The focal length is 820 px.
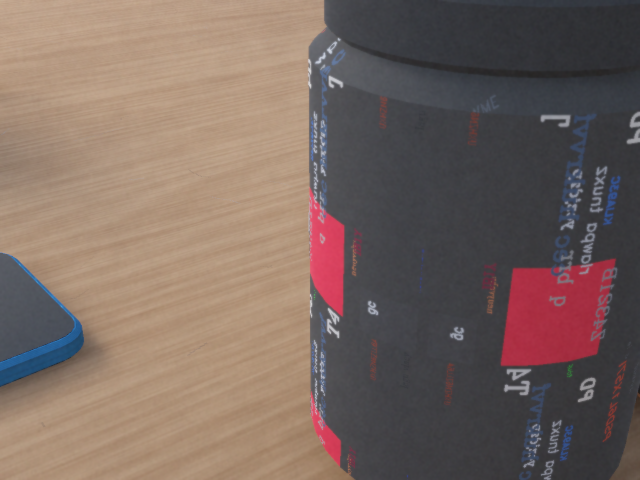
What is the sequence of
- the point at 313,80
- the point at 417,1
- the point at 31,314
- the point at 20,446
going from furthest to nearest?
1. the point at 31,314
2. the point at 20,446
3. the point at 313,80
4. the point at 417,1

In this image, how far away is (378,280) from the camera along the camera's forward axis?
0.171 metres

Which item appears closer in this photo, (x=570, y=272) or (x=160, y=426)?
(x=570, y=272)

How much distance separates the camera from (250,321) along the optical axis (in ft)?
0.900

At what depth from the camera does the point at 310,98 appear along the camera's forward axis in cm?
17.9

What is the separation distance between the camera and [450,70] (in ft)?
0.485

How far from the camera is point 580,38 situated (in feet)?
0.460

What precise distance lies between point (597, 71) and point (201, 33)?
20.15 inches

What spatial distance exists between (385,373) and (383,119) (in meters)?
0.058

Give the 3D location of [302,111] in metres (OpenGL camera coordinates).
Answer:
(-0.010, 0.073, -0.462)

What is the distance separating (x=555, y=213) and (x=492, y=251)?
1.4cm

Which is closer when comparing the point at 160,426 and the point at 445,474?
the point at 445,474

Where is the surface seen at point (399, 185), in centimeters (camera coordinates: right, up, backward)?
(1.5, 1.1, -15.8)

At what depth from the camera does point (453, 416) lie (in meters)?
0.176

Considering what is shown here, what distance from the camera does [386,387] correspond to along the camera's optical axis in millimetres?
181

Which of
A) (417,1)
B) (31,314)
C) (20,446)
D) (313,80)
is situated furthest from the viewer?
(31,314)

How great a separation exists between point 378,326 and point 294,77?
36.6 centimetres

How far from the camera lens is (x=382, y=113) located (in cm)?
15.4

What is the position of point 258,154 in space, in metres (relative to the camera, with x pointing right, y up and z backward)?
(-0.031, 0.043, -0.405)

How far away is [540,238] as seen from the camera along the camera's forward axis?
15.4 centimetres

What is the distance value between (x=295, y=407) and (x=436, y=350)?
0.076 m

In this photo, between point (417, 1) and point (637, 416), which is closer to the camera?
point (417, 1)

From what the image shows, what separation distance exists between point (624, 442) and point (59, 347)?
163mm
